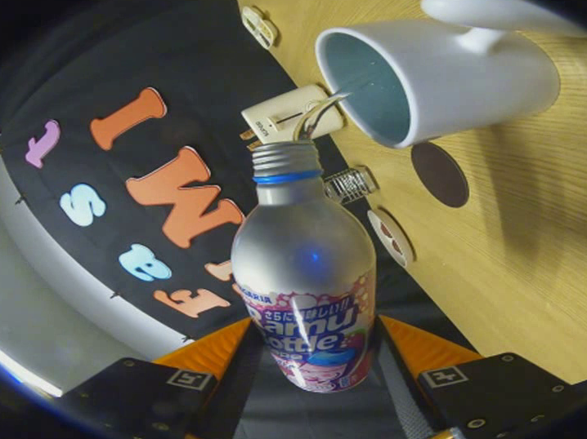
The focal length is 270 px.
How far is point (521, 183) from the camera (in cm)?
15.0
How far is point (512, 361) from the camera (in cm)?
6.7
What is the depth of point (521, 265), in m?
0.197
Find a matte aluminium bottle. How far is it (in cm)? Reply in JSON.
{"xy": [304, 250], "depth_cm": 9.9}
